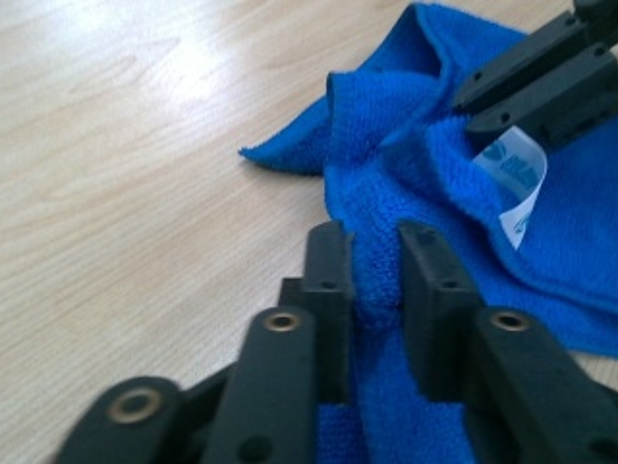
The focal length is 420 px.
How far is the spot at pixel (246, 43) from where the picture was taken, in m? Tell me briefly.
Its depth is about 0.223 metres.
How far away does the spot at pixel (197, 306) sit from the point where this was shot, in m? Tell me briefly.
It's about 0.137 metres away.
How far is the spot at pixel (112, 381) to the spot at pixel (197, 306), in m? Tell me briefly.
It's about 0.032 metres.
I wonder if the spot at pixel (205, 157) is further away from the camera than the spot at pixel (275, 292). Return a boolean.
true
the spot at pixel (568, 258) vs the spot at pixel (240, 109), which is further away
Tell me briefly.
My answer is the spot at pixel (240, 109).
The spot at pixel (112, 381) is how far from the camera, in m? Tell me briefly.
Its depth is about 0.123 metres.
